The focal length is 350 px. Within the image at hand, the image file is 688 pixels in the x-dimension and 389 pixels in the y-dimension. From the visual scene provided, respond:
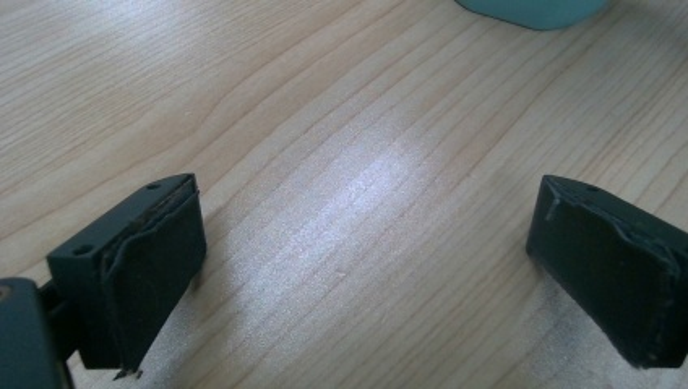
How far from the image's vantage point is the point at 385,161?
0.356ft

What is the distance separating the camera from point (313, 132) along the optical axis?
11.2 cm

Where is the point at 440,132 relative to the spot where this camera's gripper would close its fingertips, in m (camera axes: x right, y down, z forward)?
(0.021, -0.027, 0.001)

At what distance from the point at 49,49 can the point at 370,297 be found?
0.140 meters

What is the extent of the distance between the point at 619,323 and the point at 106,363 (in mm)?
89

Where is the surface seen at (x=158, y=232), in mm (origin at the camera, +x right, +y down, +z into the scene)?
(-35, 7, 66)

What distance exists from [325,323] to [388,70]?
8.6 centimetres

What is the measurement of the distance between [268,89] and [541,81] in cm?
9.5

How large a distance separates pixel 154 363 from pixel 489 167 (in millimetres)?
106

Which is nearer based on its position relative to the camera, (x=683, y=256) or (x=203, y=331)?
(x=683, y=256)

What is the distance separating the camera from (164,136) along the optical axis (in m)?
0.111

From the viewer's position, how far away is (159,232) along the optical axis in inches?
2.64

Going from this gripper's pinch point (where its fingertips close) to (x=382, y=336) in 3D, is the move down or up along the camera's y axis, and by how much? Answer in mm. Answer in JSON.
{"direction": "down", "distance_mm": 29}

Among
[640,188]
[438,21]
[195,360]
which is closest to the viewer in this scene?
[195,360]

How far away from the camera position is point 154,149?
0.356 ft

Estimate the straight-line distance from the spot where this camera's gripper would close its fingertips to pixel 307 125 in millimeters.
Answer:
36

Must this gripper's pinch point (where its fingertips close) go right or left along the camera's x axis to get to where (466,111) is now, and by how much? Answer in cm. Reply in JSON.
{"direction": "right", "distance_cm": 3.1}

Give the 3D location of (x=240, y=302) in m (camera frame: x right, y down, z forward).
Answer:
(-0.026, 0.028, 0.091)

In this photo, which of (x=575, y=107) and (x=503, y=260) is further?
(x=575, y=107)

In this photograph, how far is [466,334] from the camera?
8.9 centimetres

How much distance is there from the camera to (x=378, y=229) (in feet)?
0.327

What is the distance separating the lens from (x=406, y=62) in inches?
4.92

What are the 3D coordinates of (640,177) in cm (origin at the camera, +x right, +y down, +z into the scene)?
(9.3, -0.5, 10.8)

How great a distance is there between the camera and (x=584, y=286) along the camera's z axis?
0.233 feet

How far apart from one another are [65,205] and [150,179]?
0.024 m

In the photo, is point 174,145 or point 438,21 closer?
point 174,145

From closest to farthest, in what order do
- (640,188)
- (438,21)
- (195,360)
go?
(195,360) → (640,188) → (438,21)
